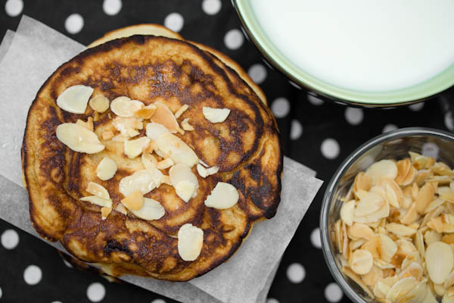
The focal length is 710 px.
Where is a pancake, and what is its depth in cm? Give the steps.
Pixel: (208, 142)
Opposite edges: (24, 172), (281, 145)
Size in pixels = sqrt((281 - 24)^2 + (172 - 145)^2) = 258 px
True size: about 11.2 cm
Distance from the camera = focal length * true size / size in pixels = 710 * 11.2 / 258 = 30.8 cm
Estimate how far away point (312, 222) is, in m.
0.336
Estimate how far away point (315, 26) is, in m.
0.275
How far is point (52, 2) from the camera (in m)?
0.341
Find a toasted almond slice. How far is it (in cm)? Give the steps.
Pixel: (79, 139)
Opposite edges: (57, 128), (104, 148)
Size in pixels = sqrt((104 - 57)^2 + (148 - 128)^2) = 51 px
True size: about 2.2 cm
Distance from the camera = focal length * true size / size in pixels = 710 * 2.2 / 51 = 30.6 cm
